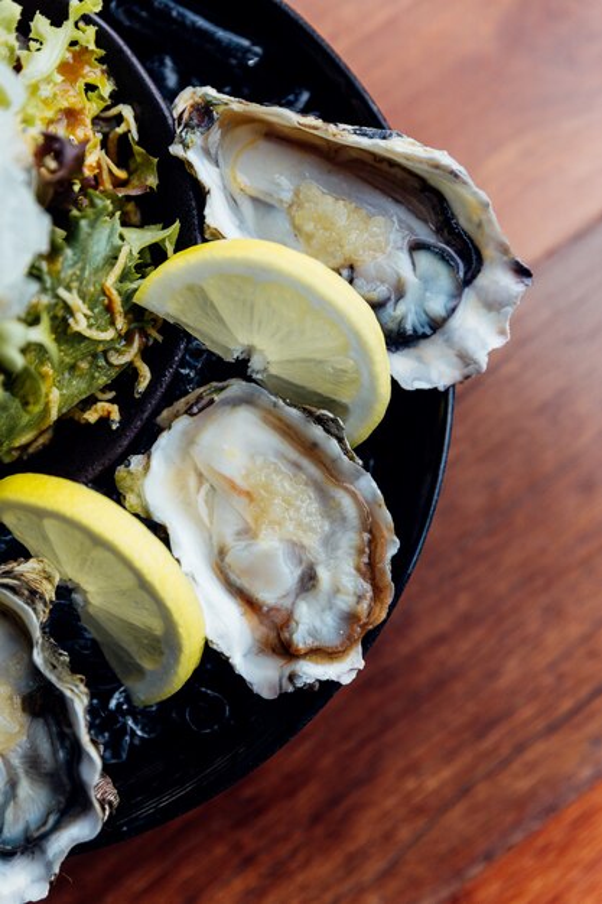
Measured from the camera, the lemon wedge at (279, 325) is 39.2 cm away.
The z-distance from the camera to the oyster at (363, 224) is 42.1 cm.
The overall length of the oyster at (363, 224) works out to 9.4 cm.
